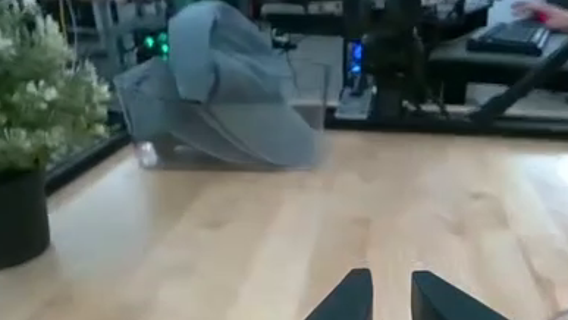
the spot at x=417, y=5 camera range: 53.1 centimeters
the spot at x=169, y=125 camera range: 59.3 centimeters
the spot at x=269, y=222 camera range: 47.6 centimeters
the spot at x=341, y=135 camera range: 73.1 centimeters
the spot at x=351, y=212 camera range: 49.0 centimeters
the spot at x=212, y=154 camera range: 60.3 centimeters
